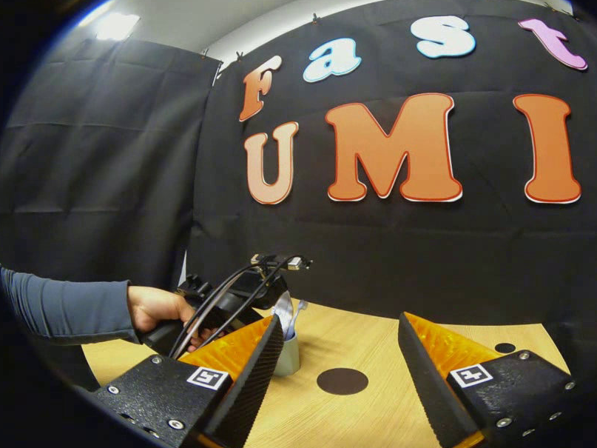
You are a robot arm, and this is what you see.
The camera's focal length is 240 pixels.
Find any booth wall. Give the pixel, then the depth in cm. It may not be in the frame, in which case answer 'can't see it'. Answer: (378, 253), 56.6 cm
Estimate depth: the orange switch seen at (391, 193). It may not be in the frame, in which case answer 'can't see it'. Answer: can't see it
